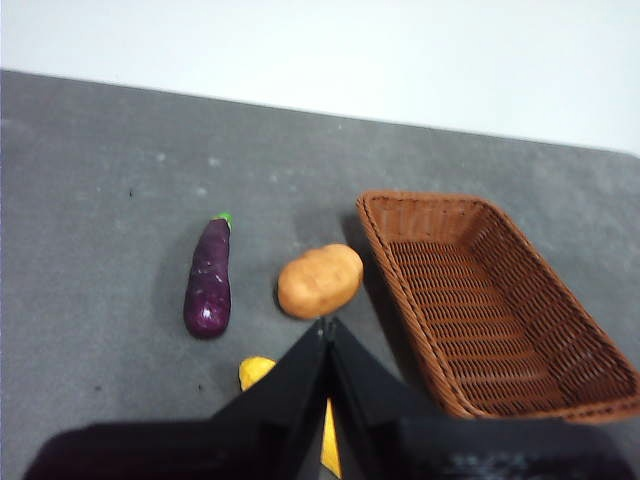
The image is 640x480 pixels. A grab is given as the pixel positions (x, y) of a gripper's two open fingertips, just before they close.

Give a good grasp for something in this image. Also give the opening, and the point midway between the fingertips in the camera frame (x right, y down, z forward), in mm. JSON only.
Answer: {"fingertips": [[179, 274], [236, 278]], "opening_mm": 53, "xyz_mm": [-114, 34, 436]}

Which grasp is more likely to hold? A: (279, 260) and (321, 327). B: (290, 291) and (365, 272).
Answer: A

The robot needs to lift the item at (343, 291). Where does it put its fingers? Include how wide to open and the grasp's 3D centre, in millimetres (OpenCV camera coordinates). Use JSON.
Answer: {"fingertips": [[279, 265], [350, 315]], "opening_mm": 86, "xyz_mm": [-13, 47, 433]}

